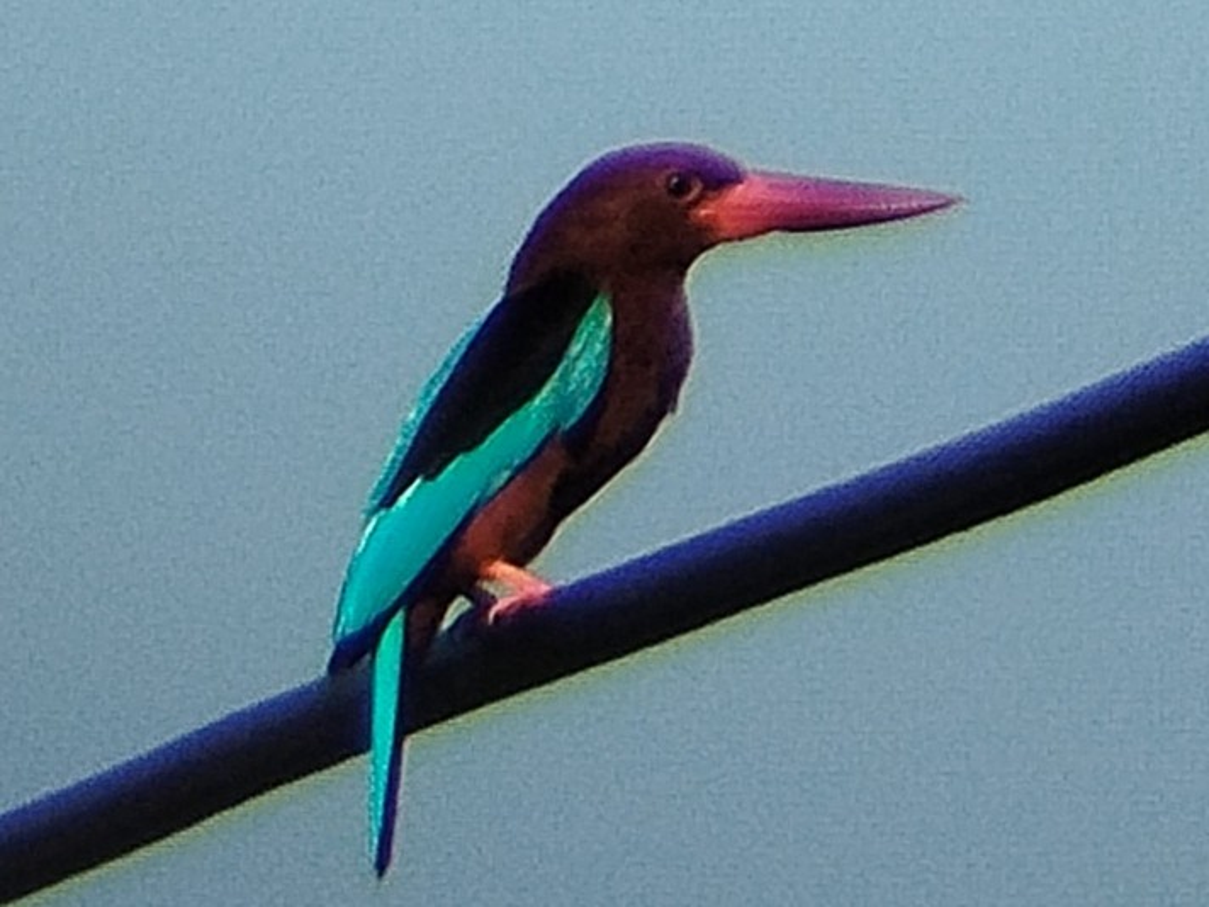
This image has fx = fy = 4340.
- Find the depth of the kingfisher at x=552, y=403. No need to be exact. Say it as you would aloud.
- One hundred five centimetres.
